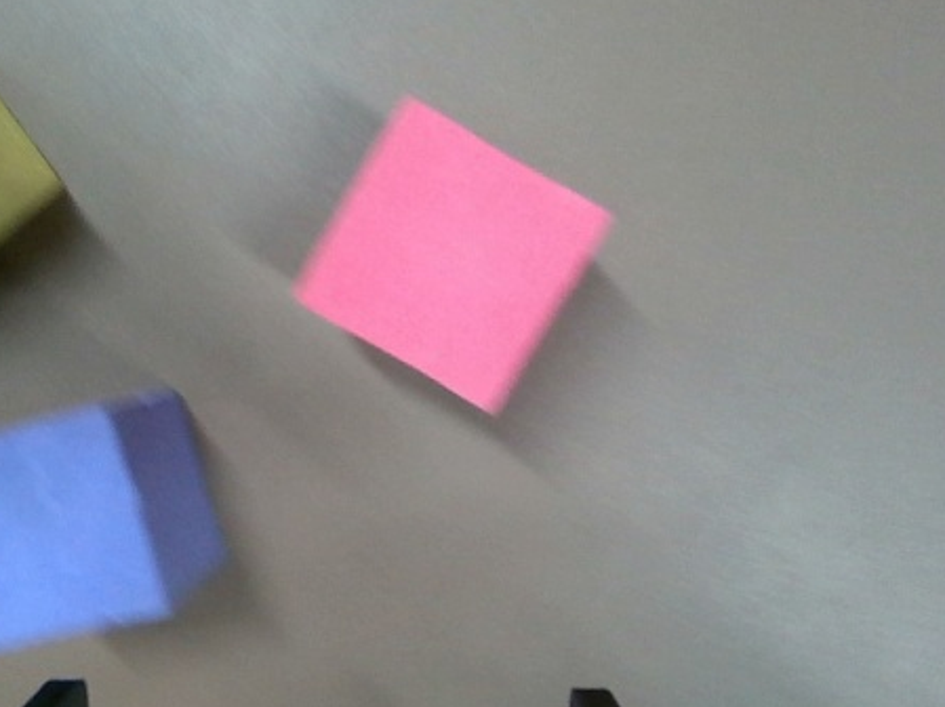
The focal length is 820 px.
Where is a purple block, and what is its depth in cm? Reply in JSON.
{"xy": [76, 516], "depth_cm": 22.4}
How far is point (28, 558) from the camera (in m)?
0.23
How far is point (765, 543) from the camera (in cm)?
26.9
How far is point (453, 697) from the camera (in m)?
0.28
